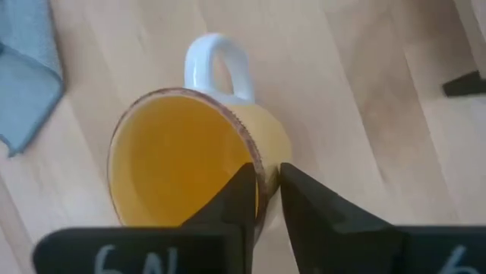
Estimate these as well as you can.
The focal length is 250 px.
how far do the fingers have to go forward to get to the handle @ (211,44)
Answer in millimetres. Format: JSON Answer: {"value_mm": 26}
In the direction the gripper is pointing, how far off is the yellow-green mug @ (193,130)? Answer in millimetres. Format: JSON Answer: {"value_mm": 19}
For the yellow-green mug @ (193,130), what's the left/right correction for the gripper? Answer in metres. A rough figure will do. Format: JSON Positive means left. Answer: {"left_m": 0.03}
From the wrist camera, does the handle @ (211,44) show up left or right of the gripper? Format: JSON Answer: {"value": "left"}
